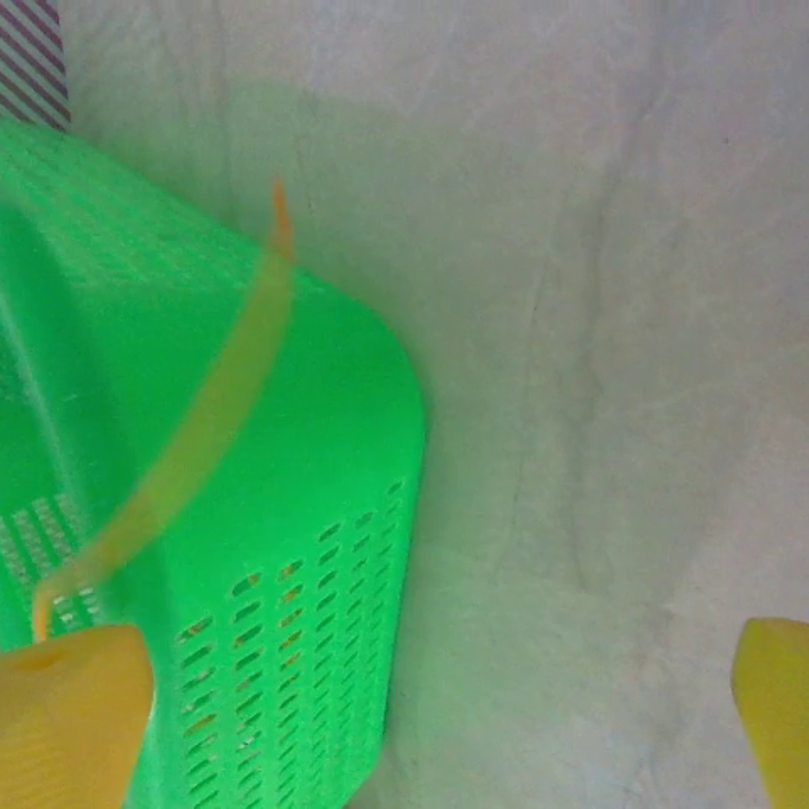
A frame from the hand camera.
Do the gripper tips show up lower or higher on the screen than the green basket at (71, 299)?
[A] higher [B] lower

B

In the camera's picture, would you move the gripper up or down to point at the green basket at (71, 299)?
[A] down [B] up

B

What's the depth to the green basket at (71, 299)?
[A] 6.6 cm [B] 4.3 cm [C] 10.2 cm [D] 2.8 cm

C

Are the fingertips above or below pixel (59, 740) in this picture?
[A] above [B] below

A

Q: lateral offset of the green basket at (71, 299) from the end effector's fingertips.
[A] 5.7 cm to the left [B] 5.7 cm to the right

A

